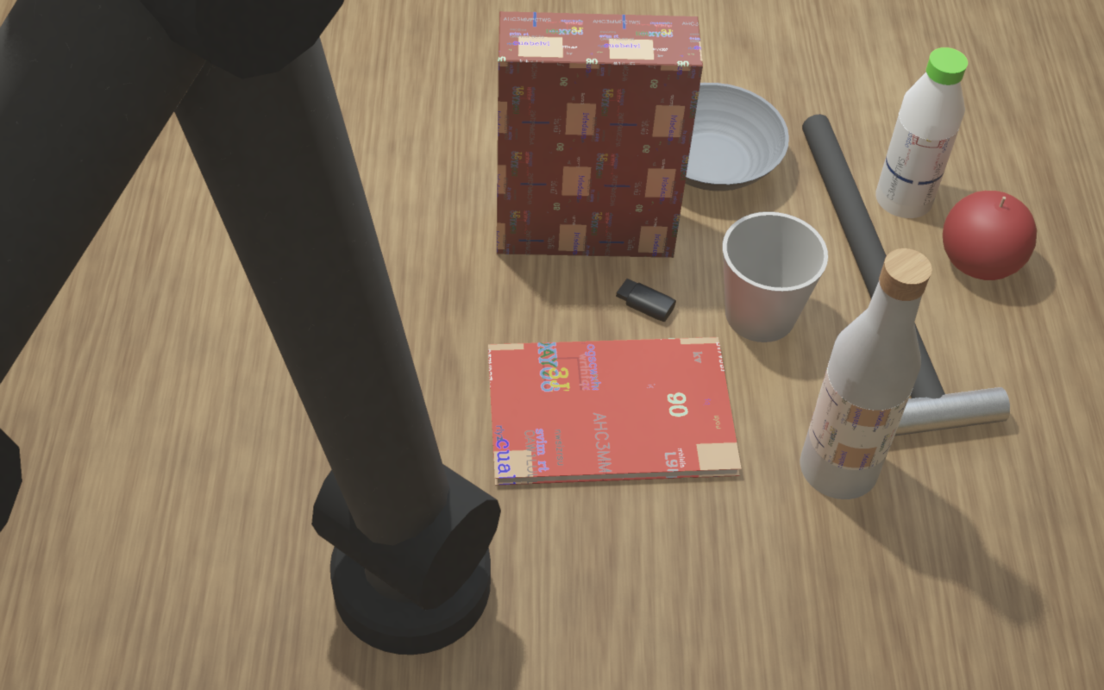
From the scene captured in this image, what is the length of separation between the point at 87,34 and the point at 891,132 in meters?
0.979

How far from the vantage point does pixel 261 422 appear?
1.127 m

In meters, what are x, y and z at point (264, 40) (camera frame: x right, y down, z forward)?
(-0.101, -0.107, 0.516)

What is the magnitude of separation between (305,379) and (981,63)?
0.900 meters

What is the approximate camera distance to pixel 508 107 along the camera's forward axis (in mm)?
1110

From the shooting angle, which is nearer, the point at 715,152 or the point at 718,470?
the point at 718,470

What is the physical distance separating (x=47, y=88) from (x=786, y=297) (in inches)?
28.60

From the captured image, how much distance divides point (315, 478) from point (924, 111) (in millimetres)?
567

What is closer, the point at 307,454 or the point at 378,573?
the point at 378,573

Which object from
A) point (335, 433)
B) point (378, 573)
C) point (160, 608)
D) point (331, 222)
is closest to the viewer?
point (331, 222)

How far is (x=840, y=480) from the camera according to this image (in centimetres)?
108.5

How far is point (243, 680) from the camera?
0.997 m

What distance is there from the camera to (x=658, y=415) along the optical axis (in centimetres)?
113.2

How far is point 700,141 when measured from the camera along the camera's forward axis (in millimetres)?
1328

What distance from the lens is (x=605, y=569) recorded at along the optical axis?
3.475 feet

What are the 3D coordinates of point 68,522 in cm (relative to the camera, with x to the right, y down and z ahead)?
(-35.0, 12.8, 106.7)

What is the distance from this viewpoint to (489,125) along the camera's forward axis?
133.7 centimetres

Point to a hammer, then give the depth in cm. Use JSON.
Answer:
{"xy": [869, 261], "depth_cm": 122.0}
